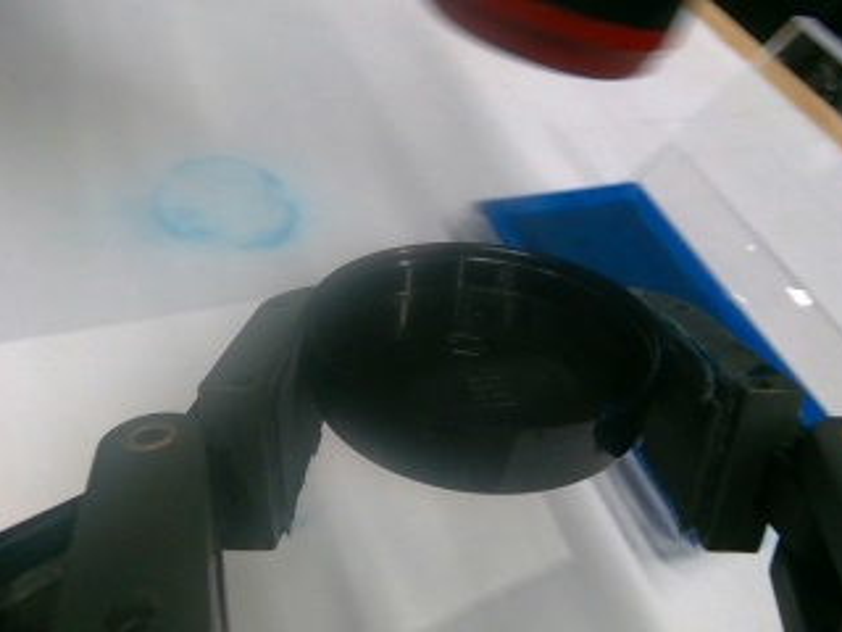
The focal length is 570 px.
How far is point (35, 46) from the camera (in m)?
0.222
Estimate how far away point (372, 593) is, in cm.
14.2
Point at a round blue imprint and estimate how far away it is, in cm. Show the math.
Location: (222, 204)
Opposite edges: (153, 204), (296, 204)
Size in pixels = 296 - 153 = 143 px
True size ≈ 4.8 cm
Depth = focal length × true size / size in pixels = 570 × 4.8 / 143 = 19.1 cm
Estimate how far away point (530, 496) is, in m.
0.170
